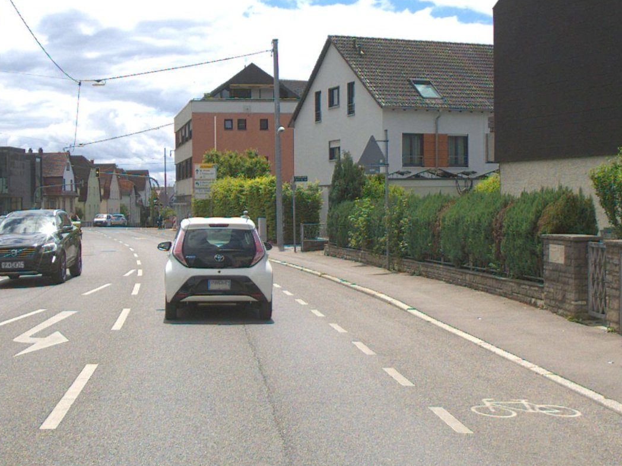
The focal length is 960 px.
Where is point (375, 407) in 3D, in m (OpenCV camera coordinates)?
(0.51, 1.34, 7.77)

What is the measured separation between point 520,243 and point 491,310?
1.72 m

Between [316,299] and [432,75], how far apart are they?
36.7m

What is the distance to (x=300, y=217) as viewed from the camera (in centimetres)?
4504

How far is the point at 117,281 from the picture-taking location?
884 inches

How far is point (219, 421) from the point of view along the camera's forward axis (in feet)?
23.5

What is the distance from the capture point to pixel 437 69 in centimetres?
5355

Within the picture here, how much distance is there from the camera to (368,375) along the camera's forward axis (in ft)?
30.7

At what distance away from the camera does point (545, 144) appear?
25.8 m

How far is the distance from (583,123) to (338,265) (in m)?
7.85

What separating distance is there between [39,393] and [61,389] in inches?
11.0

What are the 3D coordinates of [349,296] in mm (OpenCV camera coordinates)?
(741, 1173, 18708)

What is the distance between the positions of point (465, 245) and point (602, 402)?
1141 centimetres

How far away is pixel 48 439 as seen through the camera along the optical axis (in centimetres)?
656

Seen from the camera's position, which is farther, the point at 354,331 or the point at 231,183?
the point at 231,183

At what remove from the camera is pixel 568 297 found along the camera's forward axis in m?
14.4

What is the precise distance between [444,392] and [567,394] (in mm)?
1082

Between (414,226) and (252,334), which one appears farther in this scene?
(414,226)

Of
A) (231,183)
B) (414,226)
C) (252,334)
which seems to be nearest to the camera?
(252,334)

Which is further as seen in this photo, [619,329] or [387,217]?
[387,217]

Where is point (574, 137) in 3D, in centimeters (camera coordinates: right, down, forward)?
(675, -235, 2489)

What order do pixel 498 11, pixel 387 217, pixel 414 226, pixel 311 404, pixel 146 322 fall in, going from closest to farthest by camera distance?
pixel 311 404 < pixel 146 322 < pixel 414 226 < pixel 387 217 < pixel 498 11

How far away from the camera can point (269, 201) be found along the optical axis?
1810 inches
